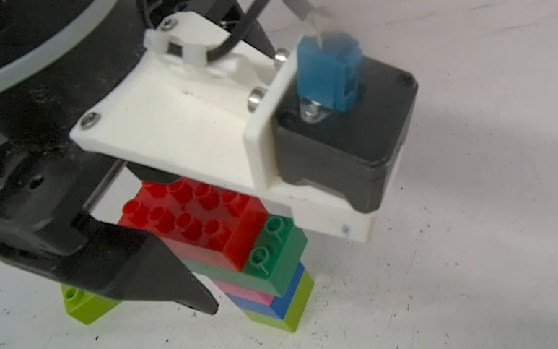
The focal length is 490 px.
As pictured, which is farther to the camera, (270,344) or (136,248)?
(270,344)

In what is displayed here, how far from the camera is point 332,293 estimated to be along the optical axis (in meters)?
0.30

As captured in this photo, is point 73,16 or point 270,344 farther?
point 270,344

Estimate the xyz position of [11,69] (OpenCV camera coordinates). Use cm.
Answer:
(-7.0, -2.7, 15.3)

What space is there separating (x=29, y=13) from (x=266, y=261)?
0.14m

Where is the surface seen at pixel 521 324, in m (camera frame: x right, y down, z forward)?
(0.132, 0.077, 0.244)

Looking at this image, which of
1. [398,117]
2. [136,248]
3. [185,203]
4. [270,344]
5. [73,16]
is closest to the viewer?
[398,117]

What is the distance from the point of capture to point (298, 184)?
135 millimetres

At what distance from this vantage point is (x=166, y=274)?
0.620 feet

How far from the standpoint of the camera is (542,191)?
280 millimetres

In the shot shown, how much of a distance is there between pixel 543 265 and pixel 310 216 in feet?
0.61

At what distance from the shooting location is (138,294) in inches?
7.02

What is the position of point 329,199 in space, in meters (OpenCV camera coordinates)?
(0.015, 0.006, 0.132)

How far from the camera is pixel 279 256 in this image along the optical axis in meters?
0.24

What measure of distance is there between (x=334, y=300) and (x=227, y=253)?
0.303 feet

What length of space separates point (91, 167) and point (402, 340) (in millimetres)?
186

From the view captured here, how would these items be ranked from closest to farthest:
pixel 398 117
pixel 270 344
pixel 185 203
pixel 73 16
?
pixel 398 117 → pixel 73 16 → pixel 185 203 → pixel 270 344

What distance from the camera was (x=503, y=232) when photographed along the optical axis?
27.7 centimetres

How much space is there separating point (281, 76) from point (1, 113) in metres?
0.09

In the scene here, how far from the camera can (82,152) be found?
16.4 cm

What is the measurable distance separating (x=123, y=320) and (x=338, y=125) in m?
0.27

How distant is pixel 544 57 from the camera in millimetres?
340
